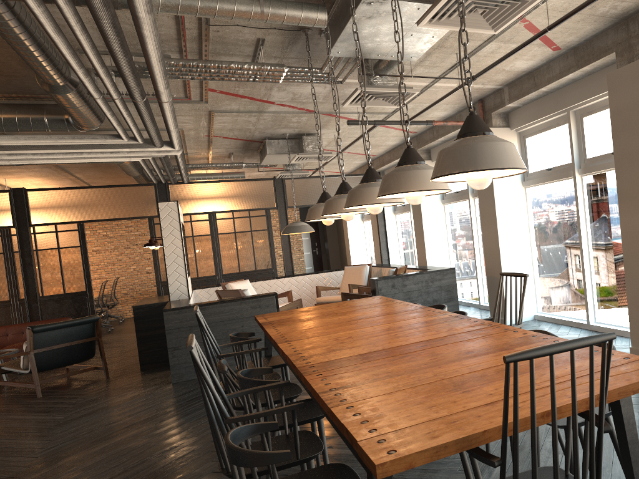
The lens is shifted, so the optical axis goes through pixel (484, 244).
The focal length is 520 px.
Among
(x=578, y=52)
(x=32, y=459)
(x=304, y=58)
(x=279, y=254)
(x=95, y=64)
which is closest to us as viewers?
(x=95, y=64)

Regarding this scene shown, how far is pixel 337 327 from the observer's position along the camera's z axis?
3507 millimetres

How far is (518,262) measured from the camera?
7132mm

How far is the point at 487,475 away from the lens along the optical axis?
2.86 meters

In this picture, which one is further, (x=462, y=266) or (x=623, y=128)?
(x=462, y=266)

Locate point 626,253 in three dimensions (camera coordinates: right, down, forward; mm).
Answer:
(1347, 83, 4900)

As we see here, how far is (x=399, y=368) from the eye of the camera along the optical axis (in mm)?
2266

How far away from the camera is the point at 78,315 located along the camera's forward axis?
9.52 m

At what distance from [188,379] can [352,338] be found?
3797mm

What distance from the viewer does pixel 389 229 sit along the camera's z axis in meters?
12.1

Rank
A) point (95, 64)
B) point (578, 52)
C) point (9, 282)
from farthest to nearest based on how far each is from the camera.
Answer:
point (9, 282) → point (578, 52) → point (95, 64)

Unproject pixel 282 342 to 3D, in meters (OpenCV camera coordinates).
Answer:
(-1.23, 0.60, 3.19)

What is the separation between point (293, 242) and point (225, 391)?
39.5 feet

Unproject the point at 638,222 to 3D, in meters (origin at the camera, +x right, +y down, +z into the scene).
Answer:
(1.40, -0.20, 4.73)

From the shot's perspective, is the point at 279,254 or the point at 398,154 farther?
the point at 279,254

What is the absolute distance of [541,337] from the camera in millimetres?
2591

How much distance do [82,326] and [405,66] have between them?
4.94 metres

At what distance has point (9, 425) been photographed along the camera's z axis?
15.6 ft

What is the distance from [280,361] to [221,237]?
758 centimetres

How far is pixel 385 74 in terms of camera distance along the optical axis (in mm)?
4539

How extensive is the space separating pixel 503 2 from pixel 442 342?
2159mm

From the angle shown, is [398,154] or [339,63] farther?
[398,154]

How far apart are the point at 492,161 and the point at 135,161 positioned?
7804 mm
